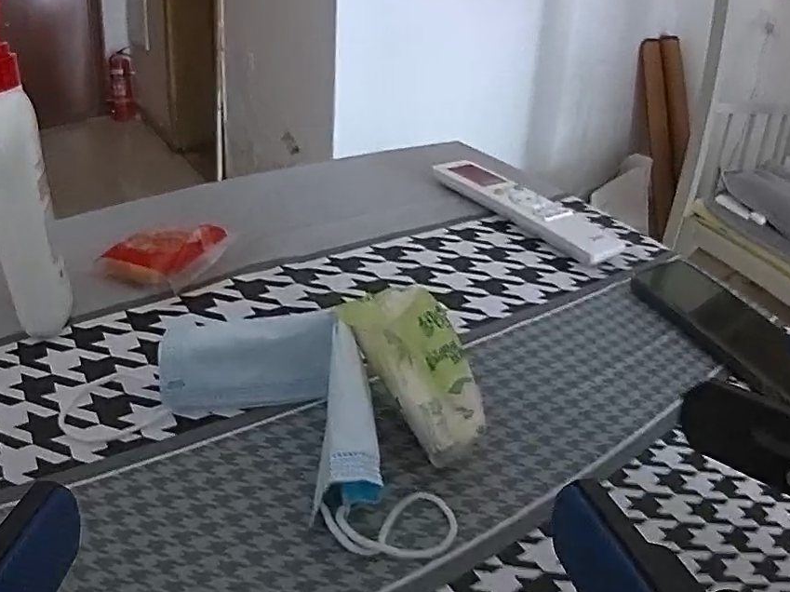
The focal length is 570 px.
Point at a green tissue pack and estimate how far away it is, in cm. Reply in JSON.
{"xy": [427, 373], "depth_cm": 23.8}
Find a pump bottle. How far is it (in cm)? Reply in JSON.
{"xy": [18, 192], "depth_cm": 27.2}
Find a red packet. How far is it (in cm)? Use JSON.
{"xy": [162, 252], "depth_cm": 36.1}
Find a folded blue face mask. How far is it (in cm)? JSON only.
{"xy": [348, 424], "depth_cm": 21.9}
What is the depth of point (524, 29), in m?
1.48
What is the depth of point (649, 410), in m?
0.27
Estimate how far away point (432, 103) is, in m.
1.48
